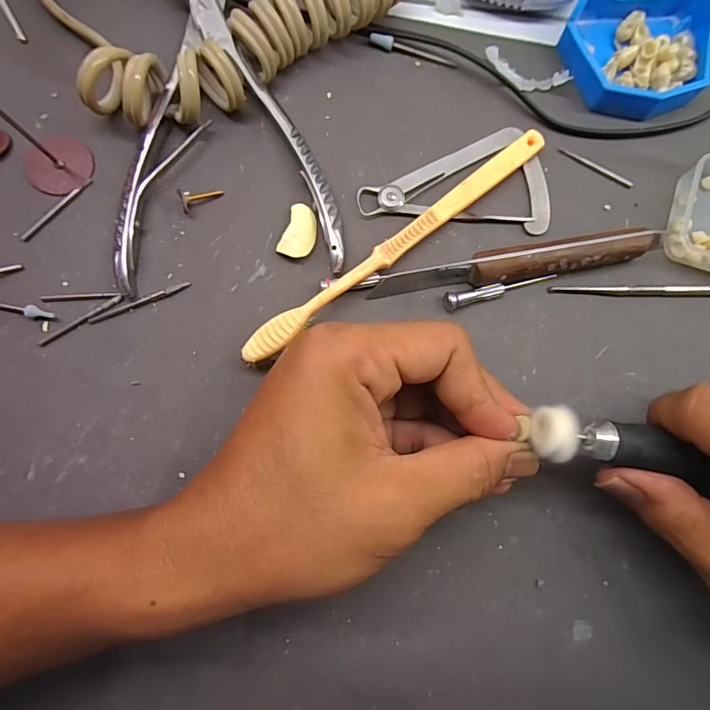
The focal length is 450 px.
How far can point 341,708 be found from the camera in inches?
7.90

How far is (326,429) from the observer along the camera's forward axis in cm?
14.2

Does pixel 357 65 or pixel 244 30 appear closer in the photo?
pixel 244 30

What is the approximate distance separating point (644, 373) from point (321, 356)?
0.564 ft

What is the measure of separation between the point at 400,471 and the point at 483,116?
0.20 meters

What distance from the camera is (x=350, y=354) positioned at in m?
0.15

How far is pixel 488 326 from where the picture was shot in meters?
0.22

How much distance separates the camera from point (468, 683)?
20.0 centimetres

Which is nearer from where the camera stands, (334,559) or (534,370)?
(334,559)

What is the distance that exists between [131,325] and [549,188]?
22.4cm

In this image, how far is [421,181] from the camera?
0.23 metres

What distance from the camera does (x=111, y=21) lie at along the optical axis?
24.4 centimetres

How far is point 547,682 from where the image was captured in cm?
19.9

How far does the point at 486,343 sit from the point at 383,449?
94 millimetres

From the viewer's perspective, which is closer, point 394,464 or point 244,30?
point 394,464

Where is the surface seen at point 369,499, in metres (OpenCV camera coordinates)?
(0.005, 0.046, 0.142)

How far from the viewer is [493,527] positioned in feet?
0.69

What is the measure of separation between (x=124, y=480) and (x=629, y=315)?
0.850ft

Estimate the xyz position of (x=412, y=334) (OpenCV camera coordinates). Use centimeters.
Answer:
(2.1, -0.7, 15.6)

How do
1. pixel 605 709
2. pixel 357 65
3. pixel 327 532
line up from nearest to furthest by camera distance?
pixel 327 532 → pixel 605 709 → pixel 357 65

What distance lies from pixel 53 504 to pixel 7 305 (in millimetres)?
95

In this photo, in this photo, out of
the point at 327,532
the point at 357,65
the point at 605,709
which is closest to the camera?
the point at 327,532

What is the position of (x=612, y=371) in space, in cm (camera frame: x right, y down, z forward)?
(13.0, 0.8, 21.8)
